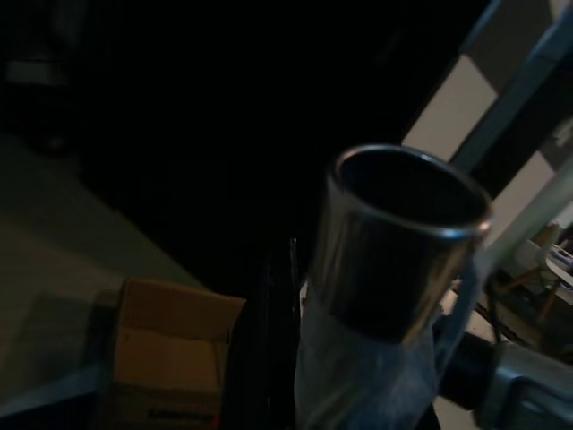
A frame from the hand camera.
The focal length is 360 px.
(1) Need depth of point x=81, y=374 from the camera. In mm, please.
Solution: Roughly 764 millimeters from the viewpoint.
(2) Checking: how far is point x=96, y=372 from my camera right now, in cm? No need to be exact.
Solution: The camera is 77 centimeters from point x=96, y=372.
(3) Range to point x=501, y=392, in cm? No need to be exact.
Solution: Somewhere near 25 centimeters.
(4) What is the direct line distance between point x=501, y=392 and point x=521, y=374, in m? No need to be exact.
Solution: roughly 0.02 meters
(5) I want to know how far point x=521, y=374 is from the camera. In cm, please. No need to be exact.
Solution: The camera is 25 centimeters from point x=521, y=374.
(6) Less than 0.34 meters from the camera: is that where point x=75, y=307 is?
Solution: no
